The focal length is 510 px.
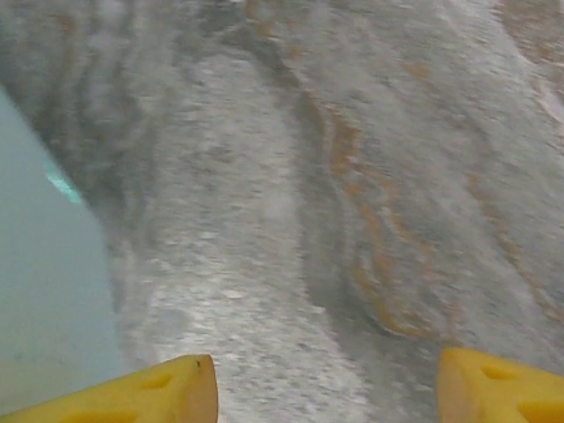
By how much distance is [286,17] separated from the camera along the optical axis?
199mm

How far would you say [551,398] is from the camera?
0.229 ft

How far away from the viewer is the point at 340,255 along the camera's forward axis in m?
0.179

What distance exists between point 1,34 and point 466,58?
0.604ft

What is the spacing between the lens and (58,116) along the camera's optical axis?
198 millimetres

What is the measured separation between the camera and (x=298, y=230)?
18.2cm

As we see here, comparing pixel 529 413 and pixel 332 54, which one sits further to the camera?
pixel 332 54

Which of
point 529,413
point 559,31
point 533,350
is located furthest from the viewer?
point 559,31

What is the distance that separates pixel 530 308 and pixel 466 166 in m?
0.054

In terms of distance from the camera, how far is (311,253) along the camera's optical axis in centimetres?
18.0

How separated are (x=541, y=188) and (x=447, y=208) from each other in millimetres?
36

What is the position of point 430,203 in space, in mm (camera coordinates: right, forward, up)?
(53, 180, 3)

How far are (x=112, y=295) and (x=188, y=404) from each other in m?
0.111

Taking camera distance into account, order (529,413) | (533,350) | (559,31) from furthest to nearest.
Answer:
(559,31) > (533,350) > (529,413)

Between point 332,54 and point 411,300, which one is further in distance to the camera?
point 332,54

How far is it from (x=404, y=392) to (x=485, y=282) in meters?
0.046

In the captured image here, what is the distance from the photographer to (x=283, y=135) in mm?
190

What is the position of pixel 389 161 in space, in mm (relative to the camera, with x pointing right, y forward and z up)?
(40, 184, 19)

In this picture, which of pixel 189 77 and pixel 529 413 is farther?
pixel 189 77

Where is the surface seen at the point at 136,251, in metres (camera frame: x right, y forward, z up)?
(-0.051, 0.185, -0.014)

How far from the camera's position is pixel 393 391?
169 mm

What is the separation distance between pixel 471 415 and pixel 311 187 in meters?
0.119

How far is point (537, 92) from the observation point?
18.5 centimetres
